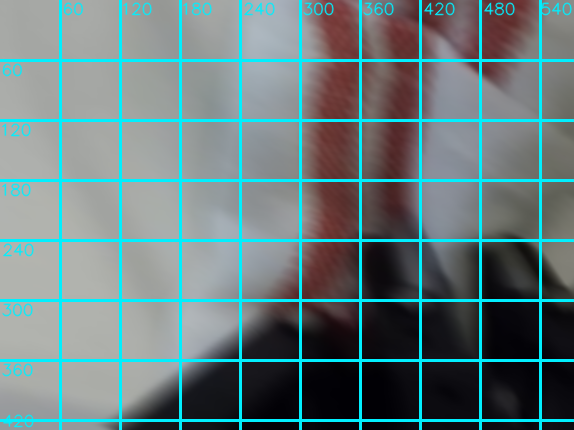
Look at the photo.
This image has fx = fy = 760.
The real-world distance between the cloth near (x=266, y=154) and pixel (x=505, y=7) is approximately 6 cm.
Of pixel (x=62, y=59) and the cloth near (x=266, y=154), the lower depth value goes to the cloth near (x=266, y=154).
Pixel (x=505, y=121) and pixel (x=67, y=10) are 12 cm apart.
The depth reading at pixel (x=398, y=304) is 13 cm.
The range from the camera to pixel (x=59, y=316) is 22 cm.
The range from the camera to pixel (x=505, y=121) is 14 cm.
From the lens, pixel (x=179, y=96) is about 19 cm away.
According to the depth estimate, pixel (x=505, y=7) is 14 cm from the camera.
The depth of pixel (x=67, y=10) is 19 cm.
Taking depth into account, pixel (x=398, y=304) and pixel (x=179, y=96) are 9 cm apart.
